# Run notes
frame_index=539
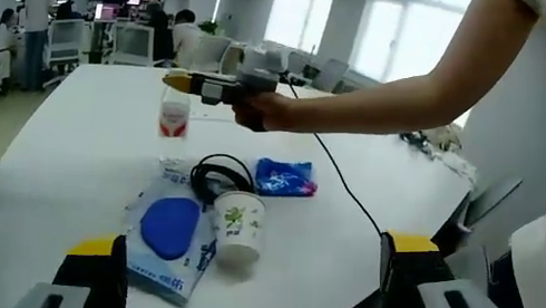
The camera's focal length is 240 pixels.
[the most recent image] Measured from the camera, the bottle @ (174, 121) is 0.379 meters away.
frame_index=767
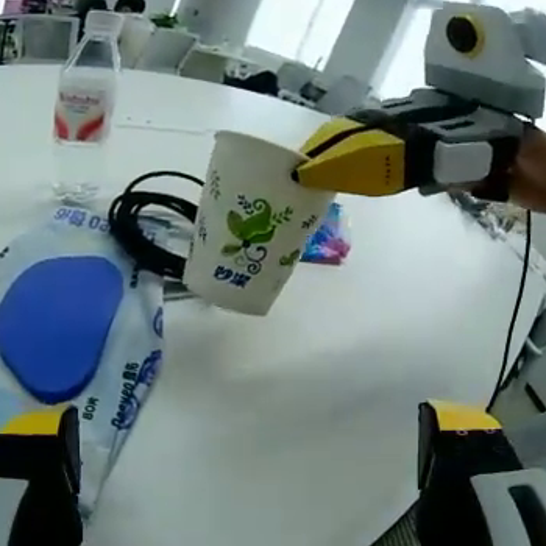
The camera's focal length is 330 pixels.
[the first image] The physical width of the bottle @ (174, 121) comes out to 0.052 meters.
